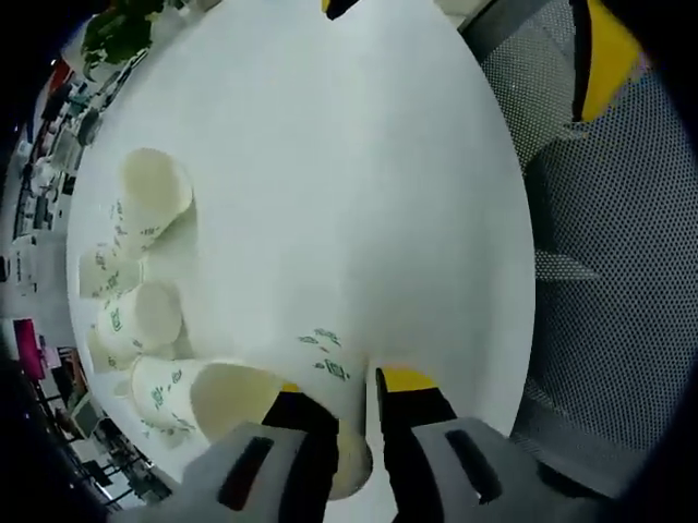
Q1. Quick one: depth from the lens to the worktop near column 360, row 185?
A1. 5.4 inches

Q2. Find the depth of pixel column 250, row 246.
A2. 5.9 inches

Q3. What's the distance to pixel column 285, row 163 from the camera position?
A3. 5.7 inches

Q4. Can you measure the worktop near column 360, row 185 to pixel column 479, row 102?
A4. 4.5 inches

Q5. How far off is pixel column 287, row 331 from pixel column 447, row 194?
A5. 5.3 inches

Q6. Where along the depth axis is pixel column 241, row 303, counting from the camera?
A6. 5.9 inches

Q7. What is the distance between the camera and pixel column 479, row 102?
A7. 4.8 inches

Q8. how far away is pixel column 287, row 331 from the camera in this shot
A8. 5.7 inches

